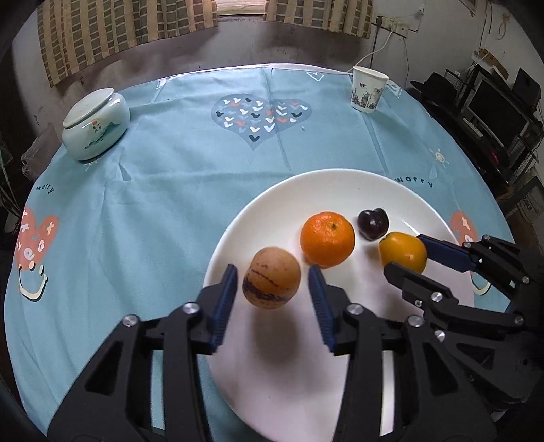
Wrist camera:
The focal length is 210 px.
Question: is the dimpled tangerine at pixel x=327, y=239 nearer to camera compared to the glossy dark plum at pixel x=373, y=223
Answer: Yes

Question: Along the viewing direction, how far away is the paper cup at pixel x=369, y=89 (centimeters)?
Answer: 30.2

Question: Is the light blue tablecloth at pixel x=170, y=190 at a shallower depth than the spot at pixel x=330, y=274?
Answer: No

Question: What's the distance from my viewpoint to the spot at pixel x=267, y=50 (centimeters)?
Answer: 73.3

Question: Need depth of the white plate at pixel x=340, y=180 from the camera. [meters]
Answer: 0.197

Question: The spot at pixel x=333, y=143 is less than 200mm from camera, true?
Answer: No

